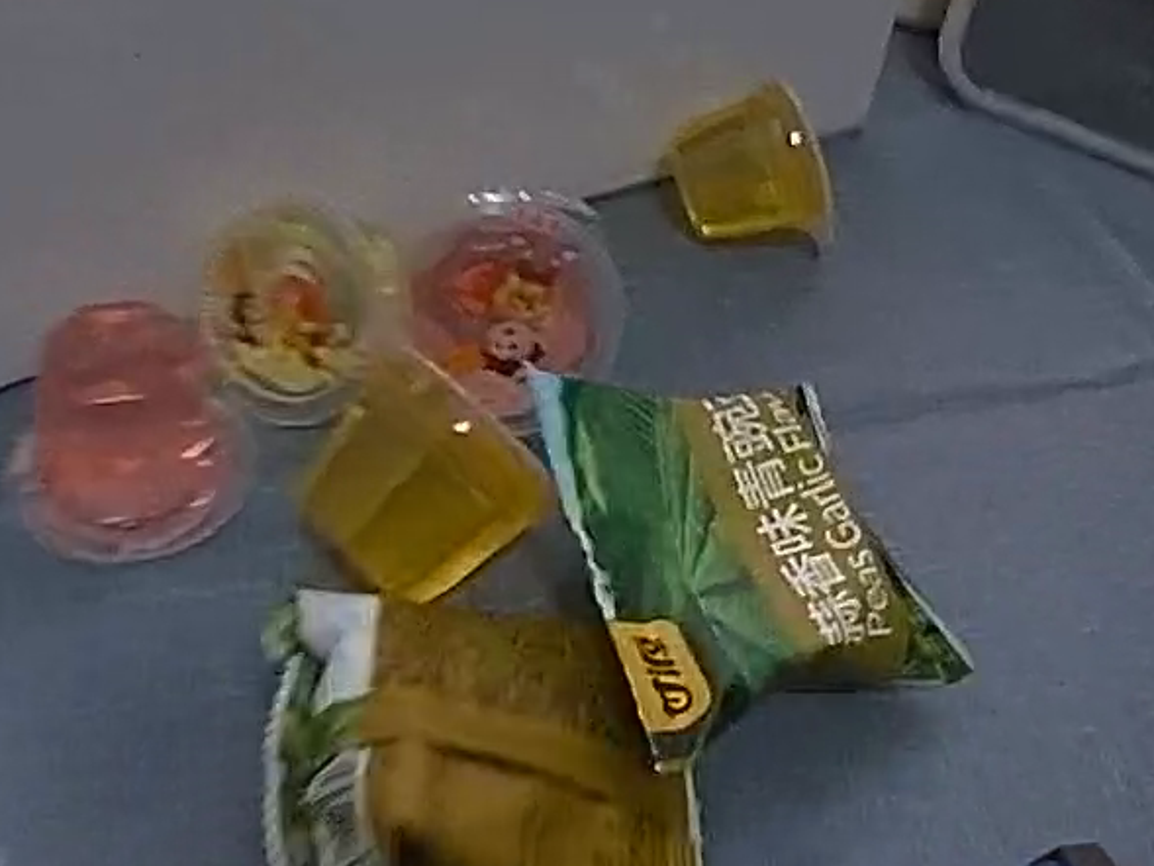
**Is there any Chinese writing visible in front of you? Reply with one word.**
Yes

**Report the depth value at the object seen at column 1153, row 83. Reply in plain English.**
About 32.4 centimeters from the camera.

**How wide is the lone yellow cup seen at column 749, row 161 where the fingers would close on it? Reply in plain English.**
Just about 3.8 centimeters.

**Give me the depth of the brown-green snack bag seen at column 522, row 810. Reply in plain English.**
Somewhere near 15.9 centimeters.

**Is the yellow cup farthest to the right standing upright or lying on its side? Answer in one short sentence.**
It is lying on its side.

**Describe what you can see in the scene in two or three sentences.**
Several small clear cups with yellow or pink contents are scattered on a blue-grey surface beside a large pale object. Two green and brown snack packets lie near them, one with printed text facing up and the other partly cut off at the bottom. The picture is somewhat dim and blurry.

